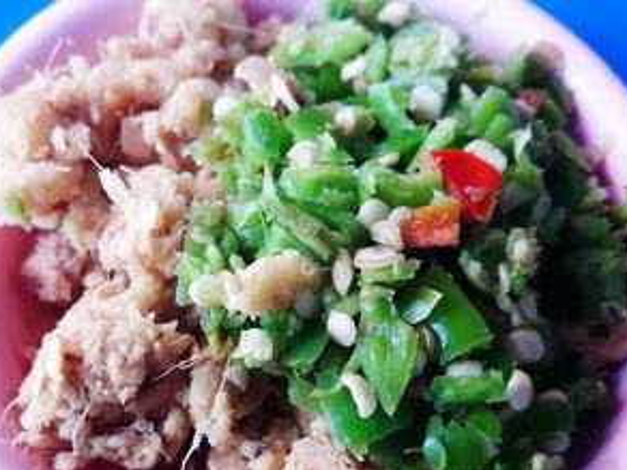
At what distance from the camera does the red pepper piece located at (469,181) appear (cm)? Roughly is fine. ~17 centimeters
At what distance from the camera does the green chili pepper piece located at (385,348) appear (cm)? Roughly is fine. ~16 centimeters
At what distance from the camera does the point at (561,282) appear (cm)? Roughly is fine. ~18 centimeters
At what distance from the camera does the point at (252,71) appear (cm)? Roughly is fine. ~18 centimeters
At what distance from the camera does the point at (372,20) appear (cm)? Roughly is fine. ~19 centimeters
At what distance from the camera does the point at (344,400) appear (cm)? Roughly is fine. ~16 centimeters
